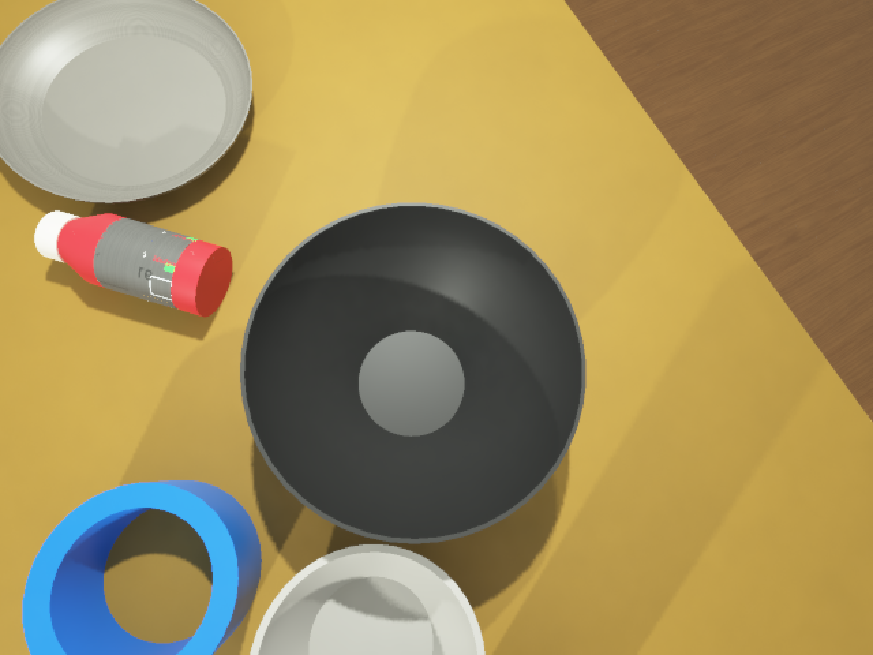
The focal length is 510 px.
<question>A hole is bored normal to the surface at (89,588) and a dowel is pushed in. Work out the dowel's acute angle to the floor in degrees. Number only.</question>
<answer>0</answer>
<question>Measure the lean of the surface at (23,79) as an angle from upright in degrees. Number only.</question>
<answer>54</answer>
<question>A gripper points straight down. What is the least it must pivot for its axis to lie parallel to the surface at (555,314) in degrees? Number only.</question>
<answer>17</answer>
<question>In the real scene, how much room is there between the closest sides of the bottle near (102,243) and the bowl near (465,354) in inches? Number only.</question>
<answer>2.2</answer>
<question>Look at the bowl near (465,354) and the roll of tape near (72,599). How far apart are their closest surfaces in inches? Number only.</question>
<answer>1.8</answer>
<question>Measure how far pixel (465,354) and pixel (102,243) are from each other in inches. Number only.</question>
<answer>8.9</answer>
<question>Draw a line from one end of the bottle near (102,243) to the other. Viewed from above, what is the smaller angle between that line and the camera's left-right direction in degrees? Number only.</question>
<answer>16</answer>
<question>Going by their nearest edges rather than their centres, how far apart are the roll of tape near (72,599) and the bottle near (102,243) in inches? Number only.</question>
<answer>3.8</answer>
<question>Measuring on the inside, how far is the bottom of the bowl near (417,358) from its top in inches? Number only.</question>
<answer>3.1</answer>
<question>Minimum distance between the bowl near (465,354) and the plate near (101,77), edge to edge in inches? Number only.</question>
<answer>4.6</answer>
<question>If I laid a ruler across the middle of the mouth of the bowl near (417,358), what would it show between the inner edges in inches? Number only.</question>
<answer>6.7</answer>
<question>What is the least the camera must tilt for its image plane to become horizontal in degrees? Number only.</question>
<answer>16</answer>
